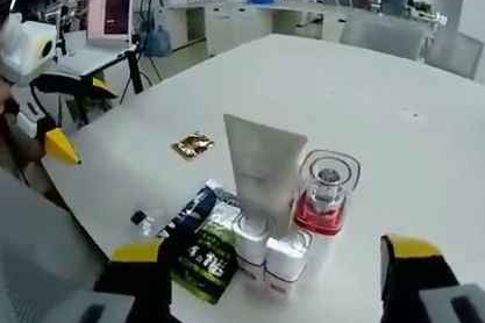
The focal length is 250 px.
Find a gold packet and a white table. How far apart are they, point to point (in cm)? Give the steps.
Gold packet: pixel (190, 144), depth ≈ 43.5 cm
White table: pixel (430, 144), depth ≈ 44.8 cm
Offset across the image ≈ 48.9 cm
Depth offset = 44.8 - 43.5 = 1.3 cm
Total distance = √(offset across the image² + depth offset²) = √(48.9² + 1.3²) = 48.9 cm
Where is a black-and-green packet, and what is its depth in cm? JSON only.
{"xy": [204, 243], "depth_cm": 26.9}
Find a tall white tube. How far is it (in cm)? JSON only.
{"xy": [262, 162], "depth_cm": 16.7}
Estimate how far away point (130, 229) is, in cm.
27.5
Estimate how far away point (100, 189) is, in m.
0.33
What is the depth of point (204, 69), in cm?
76.8
